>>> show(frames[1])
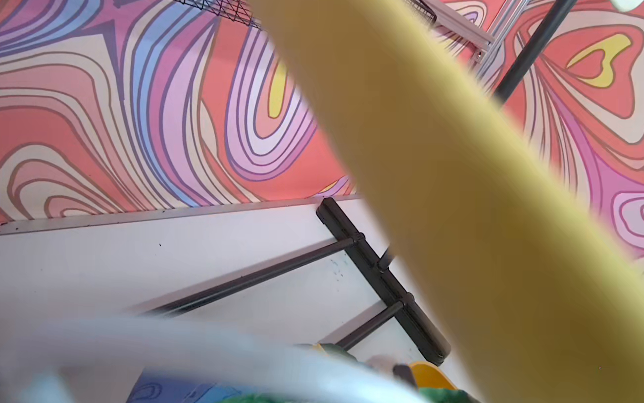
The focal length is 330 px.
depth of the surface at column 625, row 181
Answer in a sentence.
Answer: The scene depth at the surface at column 625, row 181 is 0.533 metres.
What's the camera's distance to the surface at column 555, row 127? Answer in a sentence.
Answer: The depth of the surface at column 555, row 127 is 0.630 metres.
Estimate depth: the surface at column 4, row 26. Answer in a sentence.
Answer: The distance from the camera to the surface at column 4, row 26 is 0.402 metres.
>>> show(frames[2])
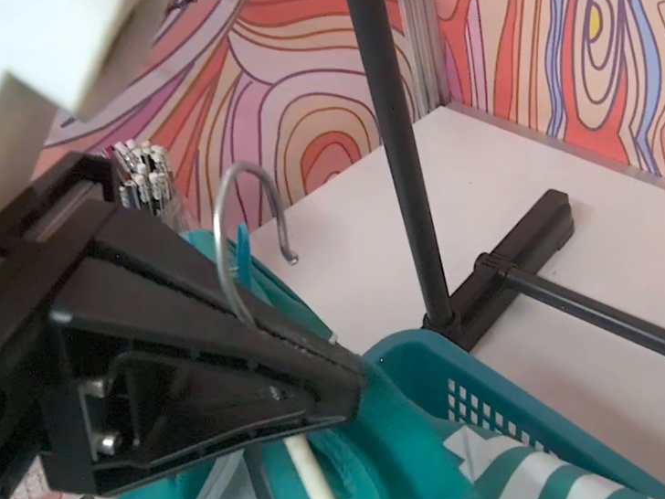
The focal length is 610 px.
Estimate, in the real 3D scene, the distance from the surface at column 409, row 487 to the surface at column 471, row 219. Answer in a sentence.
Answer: From the surface at column 409, row 487 to the surface at column 471, row 219 it is 0.514 metres.
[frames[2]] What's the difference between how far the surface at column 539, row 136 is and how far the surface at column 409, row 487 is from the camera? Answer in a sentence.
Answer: The front-to-back separation from the surface at column 409, row 487 back to the surface at column 539, row 136 is 0.591 metres.
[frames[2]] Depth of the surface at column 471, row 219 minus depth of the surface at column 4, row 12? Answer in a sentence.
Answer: The extra depth of the surface at column 471, row 219 over the surface at column 4, row 12 is 0.543 metres.
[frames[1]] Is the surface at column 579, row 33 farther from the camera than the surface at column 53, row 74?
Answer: Yep.
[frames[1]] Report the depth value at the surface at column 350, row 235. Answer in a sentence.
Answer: Seen from the camera, the surface at column 350, row 235 lies at a depth of 0.701 metres.
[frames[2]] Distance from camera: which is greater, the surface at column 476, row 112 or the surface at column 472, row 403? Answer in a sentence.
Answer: Between the surface at column 472, row 403 and the surface at column 476, row 112, the one that lies farther from the camera is the surface at column 476, row 112.
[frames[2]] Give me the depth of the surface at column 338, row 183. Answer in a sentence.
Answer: The surface at column 338, row 183 lies at roughly 0.796 metres from the camera.
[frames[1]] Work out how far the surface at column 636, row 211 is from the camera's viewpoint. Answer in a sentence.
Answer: The surface at column 636, row 211 lies at roughly 0.520 metres from the camera.
